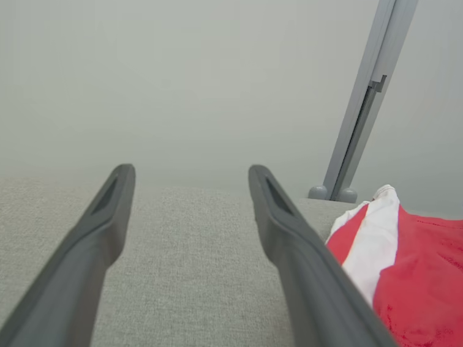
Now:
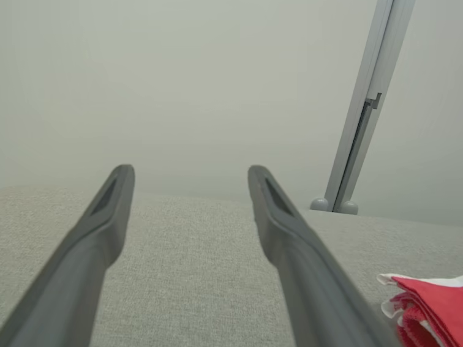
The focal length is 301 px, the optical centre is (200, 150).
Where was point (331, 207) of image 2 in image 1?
[329, 195]
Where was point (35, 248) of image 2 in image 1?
[12, 249]
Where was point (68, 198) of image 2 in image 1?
[50, 189]
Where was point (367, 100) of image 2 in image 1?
[371, 83]
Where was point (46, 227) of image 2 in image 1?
[25, 223]
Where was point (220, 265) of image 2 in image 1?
[226, 267]
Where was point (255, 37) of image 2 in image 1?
[255, 12]
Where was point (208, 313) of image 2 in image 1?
[216, 325]
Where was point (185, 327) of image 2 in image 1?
[190, 345]
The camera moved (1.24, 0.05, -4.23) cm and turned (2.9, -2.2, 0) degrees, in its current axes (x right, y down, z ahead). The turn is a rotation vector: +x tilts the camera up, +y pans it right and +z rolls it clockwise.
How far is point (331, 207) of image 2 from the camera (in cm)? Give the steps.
In image 1: (329, 195)
Lens distortion: small
Without the rotation = (329, 195) rotated by (-2.9, 2.2, 0) degrees = (344, 212)
Disparity in x = 344 − 331 = 13 px
Pixels from centre = 344 − 200 = 144 px
Depth = (focal length × move right − pixels from centre × move ahead) / disparity = (301 × 1.24 − 144 × (-4.23)) / 13 = (373.24 − (-609.12)) / 13 = 982.36 / 13 = 75.6 cm
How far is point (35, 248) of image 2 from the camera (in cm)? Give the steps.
In image 1: (12, 249)
Lens distortion: small
Without the rotation = (12, 249) rotated by (-2.9, 2.2, 0) degrees = (25, 264)
Disparity in y = 264 − 248 = 16 px
Pixels from centre = 264 − 150 = 114 px
Depth = (focal length × move down − pixels from centre × move ahead) / disparity = (301 × 0.05 − 114 × (-4.23)) / 16 = (15.05 − (-482.22)) / 16 = 497.27 / 16 = 31.1 cm
